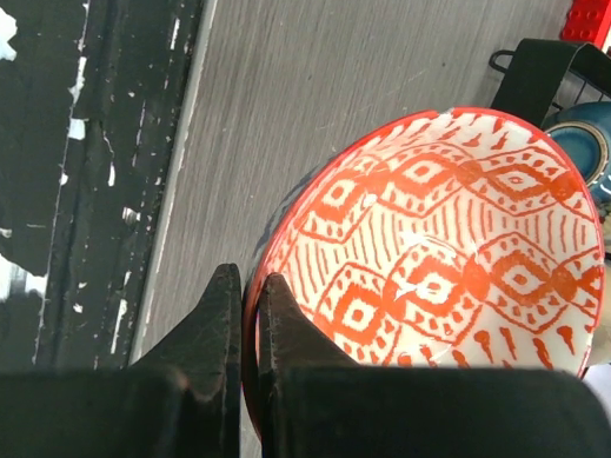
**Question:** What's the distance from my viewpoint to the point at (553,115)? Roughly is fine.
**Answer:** The camera sees the point at (553,115) at a depth of 443 mm.

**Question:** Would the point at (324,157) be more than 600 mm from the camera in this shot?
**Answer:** no

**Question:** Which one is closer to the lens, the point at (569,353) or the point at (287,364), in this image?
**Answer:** Of the point at (569,353) and the point at (287,364), the shallower in depth is the point at (287,364).

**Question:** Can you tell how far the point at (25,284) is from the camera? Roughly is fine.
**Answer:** From the lens, the point at (25,284) is about 286 mm away.

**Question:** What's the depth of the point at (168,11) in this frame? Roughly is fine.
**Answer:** The z-distance from the camera to the point at (168,11) is 276 mm.

